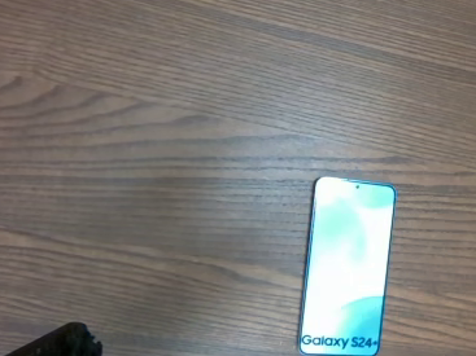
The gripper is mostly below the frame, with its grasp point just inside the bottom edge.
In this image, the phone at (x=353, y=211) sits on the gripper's right.
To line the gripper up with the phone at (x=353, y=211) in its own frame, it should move 1.9 inches to the right and 4.1 inches down.
